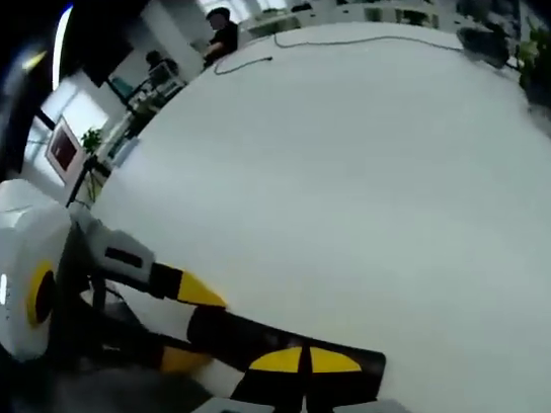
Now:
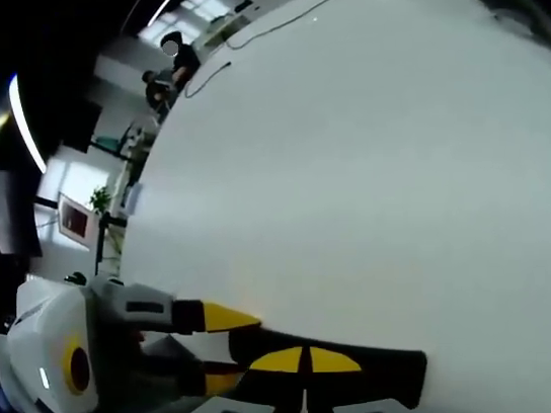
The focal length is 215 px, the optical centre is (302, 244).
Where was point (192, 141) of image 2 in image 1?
[207, 116]
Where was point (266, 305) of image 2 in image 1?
[237, 292]
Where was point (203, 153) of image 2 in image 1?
[214, 131]
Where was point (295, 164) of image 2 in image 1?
[303, 172]
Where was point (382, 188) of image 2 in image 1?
[377, 218]
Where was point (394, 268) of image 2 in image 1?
[370, 288]
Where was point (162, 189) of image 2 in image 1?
[160, 151]
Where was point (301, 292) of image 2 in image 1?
[276, 288]
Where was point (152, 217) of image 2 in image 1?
[139, 175]
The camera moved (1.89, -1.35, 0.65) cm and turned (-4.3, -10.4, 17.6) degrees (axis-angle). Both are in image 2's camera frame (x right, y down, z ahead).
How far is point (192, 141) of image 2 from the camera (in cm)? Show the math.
In image 1: (207, 116)
Lens distortion: too large to triangulate
Estimated depth ≈ 34.3 cm
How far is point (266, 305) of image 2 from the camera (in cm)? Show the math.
In image 1: (237, 292)
Lens distortion: small
With the camera's turn undone = (237, 292) rotated by (4.3, 10.4, -17.6) degrees = (292, 285)
Disparity in x = 292 - 266 = 26 px
Pixels from centre = 292 - 302 = -10 px
Depth = (focal length · move right - pixels from centre · move ahead) / disparity = (215 · 1.89 - (-10) · 0.65) / 26 = (406.35 - (-6.5)) / 26 = 412.85 / 26 = 15.9 cm
